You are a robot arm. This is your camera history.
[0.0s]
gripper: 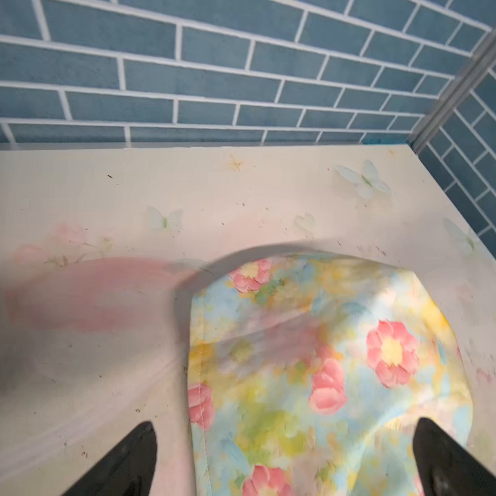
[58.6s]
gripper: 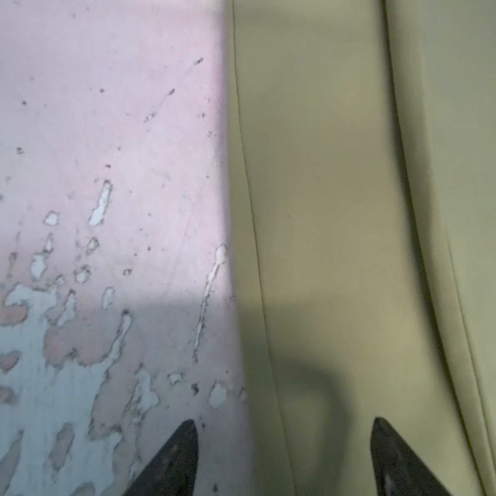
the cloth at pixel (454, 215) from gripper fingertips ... 10.4cm
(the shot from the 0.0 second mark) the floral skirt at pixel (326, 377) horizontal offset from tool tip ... Right by 3.4cm
